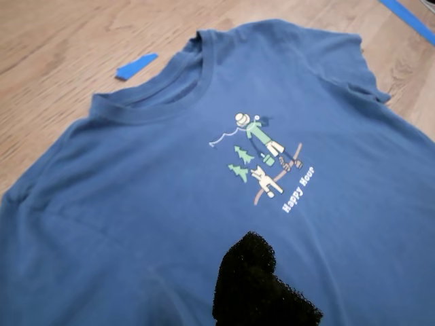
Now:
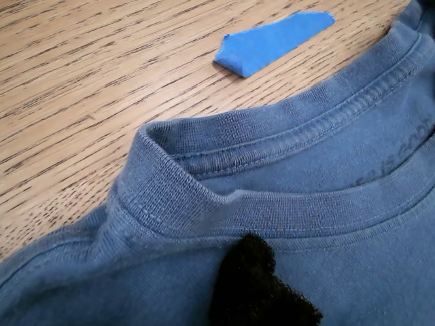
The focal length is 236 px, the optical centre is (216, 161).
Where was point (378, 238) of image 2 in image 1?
[177, 117]
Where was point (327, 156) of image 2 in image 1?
[157, 97]
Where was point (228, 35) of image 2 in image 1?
[118, 68]
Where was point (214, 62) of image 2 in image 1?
[115, 77]
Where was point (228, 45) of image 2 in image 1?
[119, 71]
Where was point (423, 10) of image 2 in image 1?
[194, 43]
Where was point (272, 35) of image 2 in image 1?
[134, 65]
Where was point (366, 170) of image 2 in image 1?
[172, 99]
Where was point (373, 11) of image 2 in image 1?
[174, 48]
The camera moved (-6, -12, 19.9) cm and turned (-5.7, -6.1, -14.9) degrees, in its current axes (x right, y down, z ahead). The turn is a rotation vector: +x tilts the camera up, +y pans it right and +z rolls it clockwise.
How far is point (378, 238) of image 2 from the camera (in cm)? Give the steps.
Same point in image 1: (177, 117)
Lens distortion: small
Corrected for the turn = (177, 117) rotated by (5.7, 6.1, 14.9) degrees = (217, 87)
Parallax in x = 217 - 378 = -161 px
Pixels from centre = 217 - 216 = 1 px
Depth = (focal length × move right - pixels from centre × move ahead) / parallax = (236 × (-6) - 1 × 19.9) / (-161) = (-1416 - 19.9) / (-161) = -1435.9 / (-161) = 8.9 cm
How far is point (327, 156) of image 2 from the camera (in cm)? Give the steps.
Same point in image 1: (157, 97)
Lens distortion: small
Corrected for the turn = (157, 97) rotated by (5.7, 6.1, 14.9) degrees = (203, 62)
Parallax in x = 203 - 327 = -124 px
Pixels from centre = 203 - 216 = -13 px
Depth = (focal length × move right - pixels from centre × move ahead) / parallax = (236 × (-6) - (-13) × 19.9) / (-124) = (-1416 - (-258.7)) / (-124) = -1157.3 / (-124) = 9.3 cm
